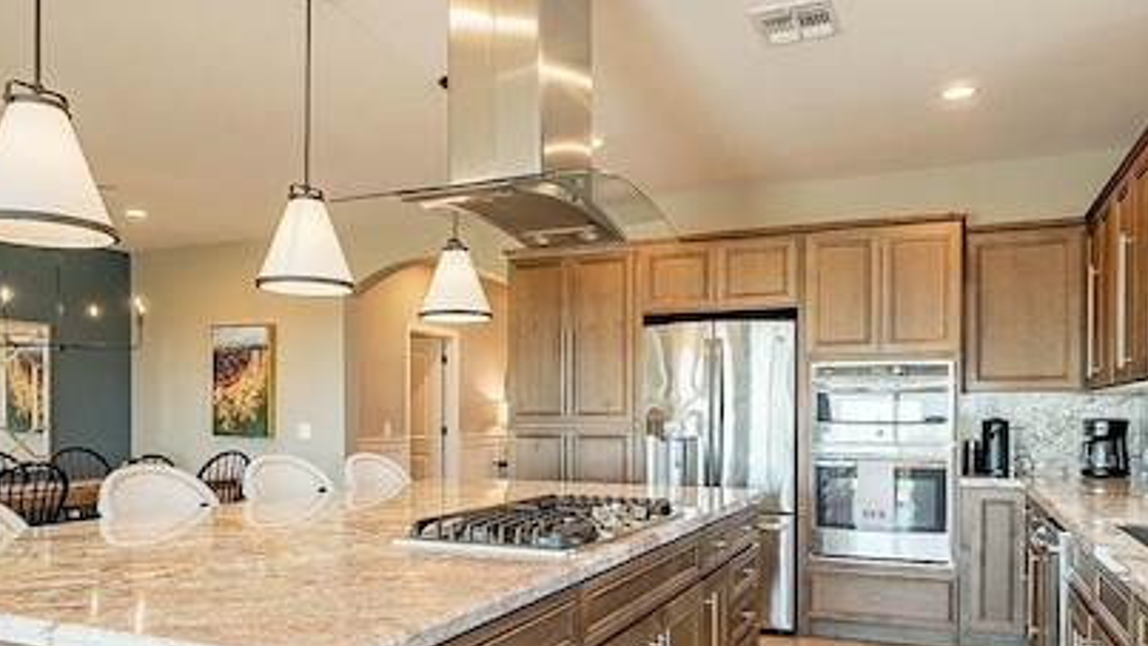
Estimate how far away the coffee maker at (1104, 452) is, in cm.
437.1
